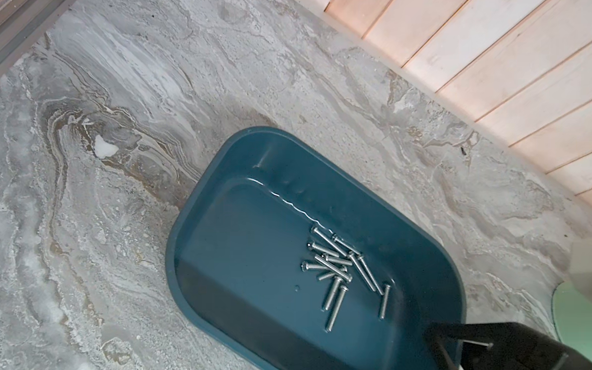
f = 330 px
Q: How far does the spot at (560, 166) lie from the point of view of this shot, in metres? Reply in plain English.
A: The camera sees the spot at (560, 166) at a depth of 0.583 metres.
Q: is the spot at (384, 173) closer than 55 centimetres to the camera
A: yes
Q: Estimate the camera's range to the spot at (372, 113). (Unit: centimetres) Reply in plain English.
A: The distance between the lens and the spot at (372, 113) is 44.1 centimetres.
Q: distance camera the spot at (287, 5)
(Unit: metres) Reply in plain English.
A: The camera sees the spot at (287, 5) at a depth of 0.441 metres.
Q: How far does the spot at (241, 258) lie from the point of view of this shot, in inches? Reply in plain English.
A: The distance between the lens and the spot at (241, 258) is 11.1 inches.
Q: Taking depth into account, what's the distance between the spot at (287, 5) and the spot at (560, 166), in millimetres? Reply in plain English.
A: The 3D distance between the spot at (287, 5) and the spot at (560, 166) comes to 464 millimetres.
